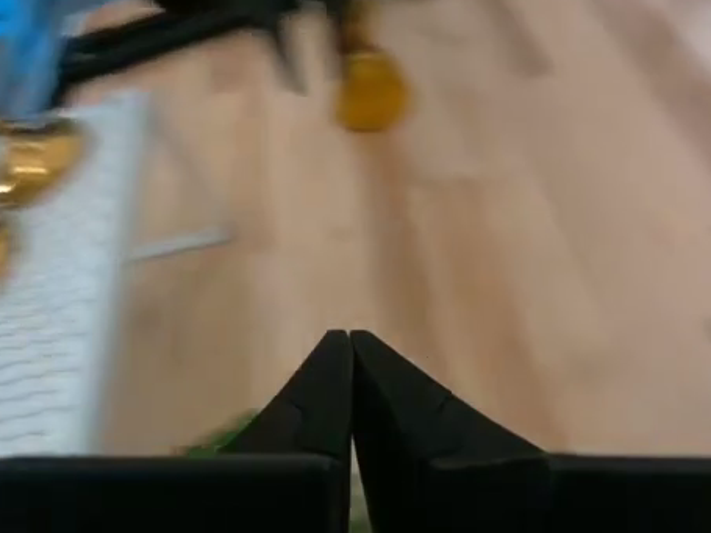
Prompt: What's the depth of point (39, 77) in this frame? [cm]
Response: About 60.2 centimetres from the camera.

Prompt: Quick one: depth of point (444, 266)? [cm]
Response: Looks like 34.6 centimetres.

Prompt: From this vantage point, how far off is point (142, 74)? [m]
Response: Approximately 0.588 metres.

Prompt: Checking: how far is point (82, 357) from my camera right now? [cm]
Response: Depth: 19.6 centimetres.

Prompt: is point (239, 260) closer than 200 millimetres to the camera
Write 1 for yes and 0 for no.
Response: 0

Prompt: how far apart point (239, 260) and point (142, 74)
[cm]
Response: Close to 34.3 centimetres.

